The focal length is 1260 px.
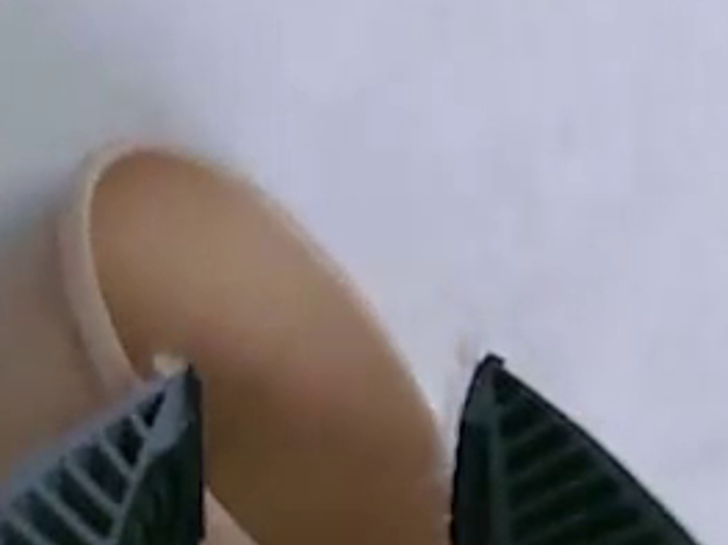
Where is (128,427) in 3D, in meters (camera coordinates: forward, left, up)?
(0.117, 0.022, -0.014)

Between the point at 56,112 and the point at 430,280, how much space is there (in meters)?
0.06

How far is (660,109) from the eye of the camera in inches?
6.98

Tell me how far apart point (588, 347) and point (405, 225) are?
0.03 m

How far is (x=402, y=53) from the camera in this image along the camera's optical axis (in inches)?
6.83

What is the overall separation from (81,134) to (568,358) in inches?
3.04

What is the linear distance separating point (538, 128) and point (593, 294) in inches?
0.99

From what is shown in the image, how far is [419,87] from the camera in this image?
6.89 inches

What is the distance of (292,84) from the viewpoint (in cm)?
17.4

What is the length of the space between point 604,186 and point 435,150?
2.4cm

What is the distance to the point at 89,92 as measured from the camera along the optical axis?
17.5 cm

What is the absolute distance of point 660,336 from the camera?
0.18 meters

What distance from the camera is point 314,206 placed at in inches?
7.06

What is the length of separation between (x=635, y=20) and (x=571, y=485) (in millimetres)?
83

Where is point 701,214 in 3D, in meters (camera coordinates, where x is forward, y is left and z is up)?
(0.180, -0.047, 0.008)

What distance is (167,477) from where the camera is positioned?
0.381ft

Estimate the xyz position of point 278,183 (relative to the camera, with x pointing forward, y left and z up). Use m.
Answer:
(0.179, 0.012, 0.013)

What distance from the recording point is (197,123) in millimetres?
176
